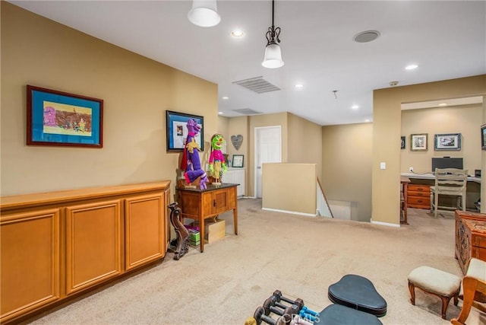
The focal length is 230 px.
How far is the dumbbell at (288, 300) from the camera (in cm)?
193.8
